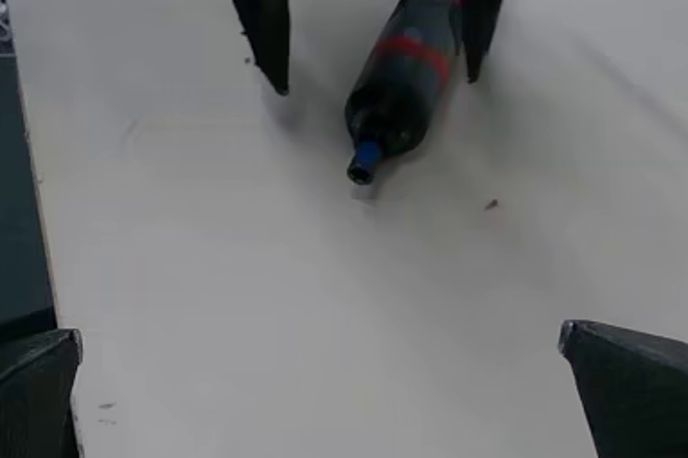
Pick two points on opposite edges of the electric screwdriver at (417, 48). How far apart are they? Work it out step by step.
Actual size ≈ 3.2 cm
Edge pixels: (382, 31), (453, 66)
Size in the image = √((453 − 382)² + (66 − 31)²) = 79 px
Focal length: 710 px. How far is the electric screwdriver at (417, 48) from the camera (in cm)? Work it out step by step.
Depth = focal length × actual size ÷ size in the image = 710 × 3.2 ÷ 79 = 28.8 cm
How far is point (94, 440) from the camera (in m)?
0.229
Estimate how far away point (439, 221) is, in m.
0.267
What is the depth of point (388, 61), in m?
0.273
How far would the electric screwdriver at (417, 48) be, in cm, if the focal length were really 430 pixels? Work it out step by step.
Depth = focal length × actual size ÷ size in the image = 430 × 3.2 ÷ 79 = 17.4 cm
